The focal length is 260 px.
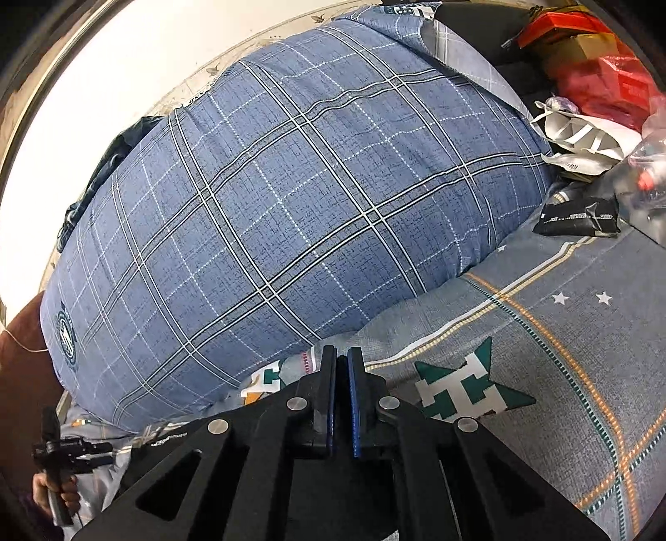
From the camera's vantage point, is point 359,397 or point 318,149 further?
point 318,149

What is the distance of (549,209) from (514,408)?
0.297m

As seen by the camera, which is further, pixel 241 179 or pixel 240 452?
pixel 241 179

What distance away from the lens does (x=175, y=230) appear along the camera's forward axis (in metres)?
0.292

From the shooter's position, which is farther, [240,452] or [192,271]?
[192,271]

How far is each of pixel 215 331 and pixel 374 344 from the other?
0.211 metres

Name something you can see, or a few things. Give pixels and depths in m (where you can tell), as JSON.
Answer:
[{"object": "black pants", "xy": [158, 441]}, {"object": "large blue plaid pillow", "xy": [291, 217], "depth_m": 0.287}, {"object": "black packet", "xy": [579, 217]}, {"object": "bed", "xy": [562, 353]}, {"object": "black handle", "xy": [58, 458]}]

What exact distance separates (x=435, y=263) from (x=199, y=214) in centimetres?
31.0

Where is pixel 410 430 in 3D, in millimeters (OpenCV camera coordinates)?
(21, 43, 66)

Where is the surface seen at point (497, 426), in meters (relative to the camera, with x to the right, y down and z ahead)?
(0.107, 0.095, 0.131)

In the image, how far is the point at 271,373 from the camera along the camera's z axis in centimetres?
32.1

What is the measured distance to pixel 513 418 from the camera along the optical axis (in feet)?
0.418

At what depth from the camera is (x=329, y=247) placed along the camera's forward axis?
0.956 ft

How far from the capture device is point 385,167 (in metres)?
0.276

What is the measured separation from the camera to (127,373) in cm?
33.1

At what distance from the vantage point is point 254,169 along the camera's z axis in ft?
0.917

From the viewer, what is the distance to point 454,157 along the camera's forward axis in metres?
0.272

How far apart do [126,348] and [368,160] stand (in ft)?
1.576
